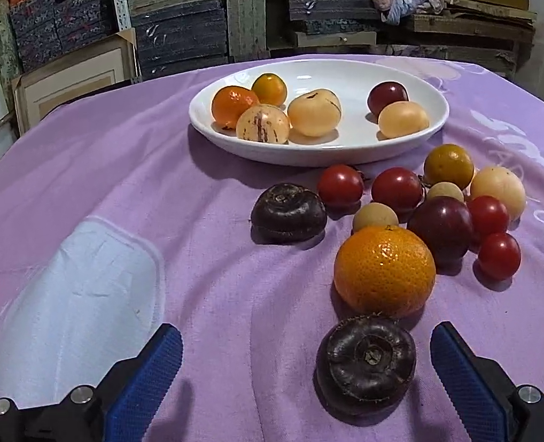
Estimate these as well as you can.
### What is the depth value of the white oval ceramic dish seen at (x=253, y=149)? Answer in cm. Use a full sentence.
The distance between the camera and the white oval ceramic dish seen at (x=253, y=149) comes out to 23.3 centimetres.

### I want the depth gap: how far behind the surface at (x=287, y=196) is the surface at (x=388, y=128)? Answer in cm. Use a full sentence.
The distance from the camera to the surface at (x=388, y=128) exceeds that to the surface at (x=287, y=196) by 5.5 centimetres.

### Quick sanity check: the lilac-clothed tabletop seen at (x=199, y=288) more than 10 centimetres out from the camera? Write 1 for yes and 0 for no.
1

